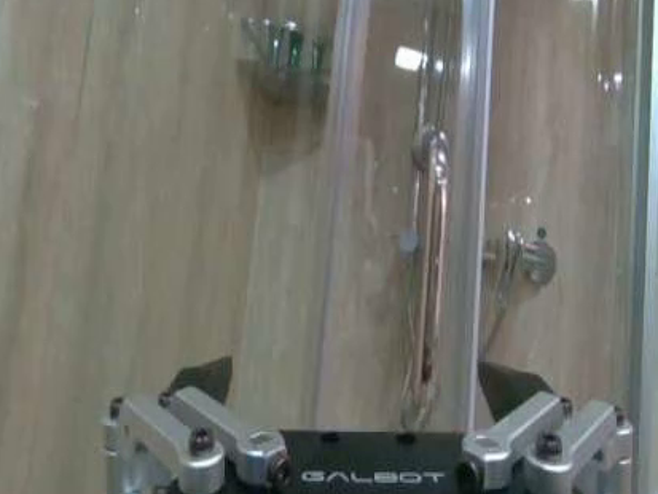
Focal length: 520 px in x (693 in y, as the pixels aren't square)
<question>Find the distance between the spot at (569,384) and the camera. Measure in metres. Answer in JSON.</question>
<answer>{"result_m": 1.013}</answer>
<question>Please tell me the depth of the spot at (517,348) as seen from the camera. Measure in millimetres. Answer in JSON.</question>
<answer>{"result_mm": 1044}</answer>
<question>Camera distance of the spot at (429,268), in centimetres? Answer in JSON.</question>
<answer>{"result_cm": 34.3}</answer>
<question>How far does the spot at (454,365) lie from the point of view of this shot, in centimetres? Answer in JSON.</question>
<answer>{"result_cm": 34.6}</answer>
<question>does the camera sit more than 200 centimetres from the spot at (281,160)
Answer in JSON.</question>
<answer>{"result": false}</answer>
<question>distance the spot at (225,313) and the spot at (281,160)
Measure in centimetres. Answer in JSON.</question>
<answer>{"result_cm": 30.2}</answer>
